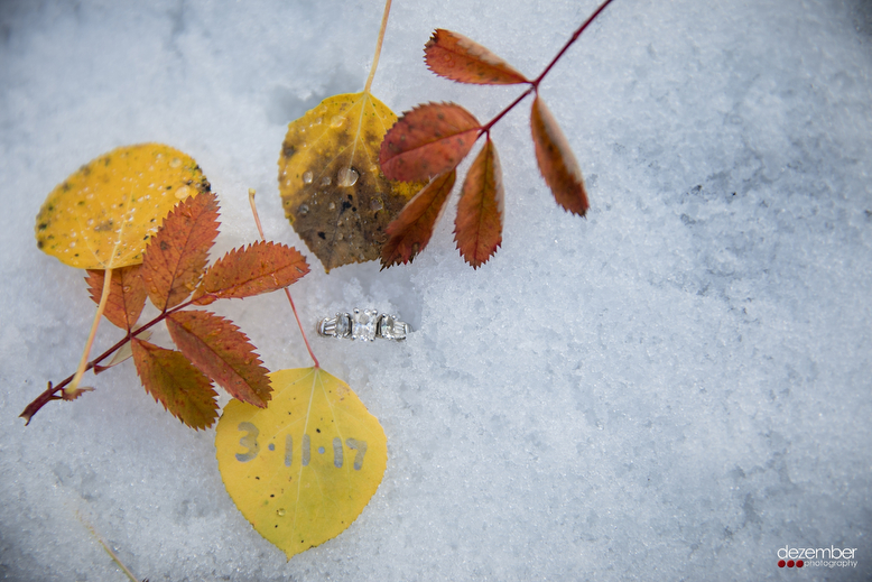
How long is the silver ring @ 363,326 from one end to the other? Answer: around 2 cm
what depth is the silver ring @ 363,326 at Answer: around 13 cm
